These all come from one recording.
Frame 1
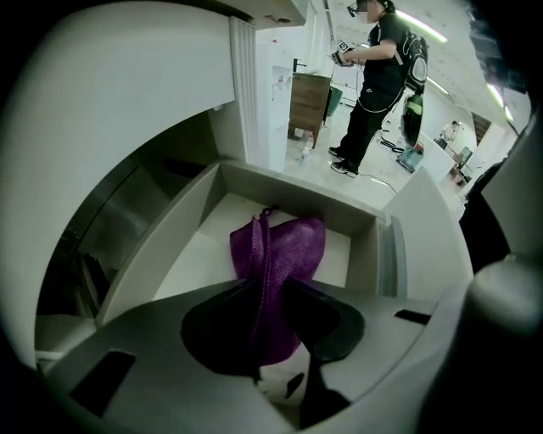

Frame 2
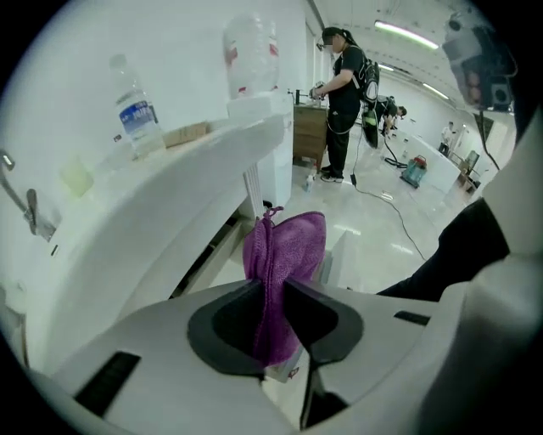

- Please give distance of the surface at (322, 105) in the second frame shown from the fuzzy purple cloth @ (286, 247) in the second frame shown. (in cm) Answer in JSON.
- {"estimate_cm": 156.4}
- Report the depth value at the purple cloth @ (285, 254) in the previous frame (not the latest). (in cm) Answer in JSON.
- {"estimate_cm": 11.6}
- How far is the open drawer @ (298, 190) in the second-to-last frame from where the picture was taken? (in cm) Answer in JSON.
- {"estimate_cm": 14.8}
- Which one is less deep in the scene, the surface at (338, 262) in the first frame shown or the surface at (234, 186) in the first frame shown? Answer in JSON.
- {"estimate": "surface at (338, 262) in the first frame shown"}
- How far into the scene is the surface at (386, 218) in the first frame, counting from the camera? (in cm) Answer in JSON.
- {"estimate_cm": 12.7}
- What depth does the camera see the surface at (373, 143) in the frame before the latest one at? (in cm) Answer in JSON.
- {"estimate_cm": 167.8}
